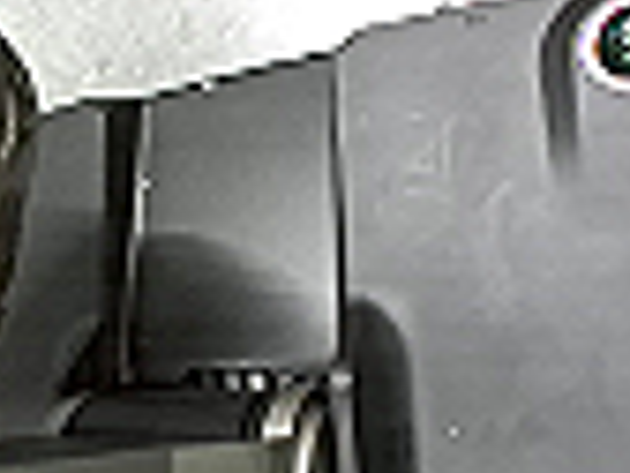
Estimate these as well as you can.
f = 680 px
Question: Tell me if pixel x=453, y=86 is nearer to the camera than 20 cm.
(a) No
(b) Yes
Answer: a

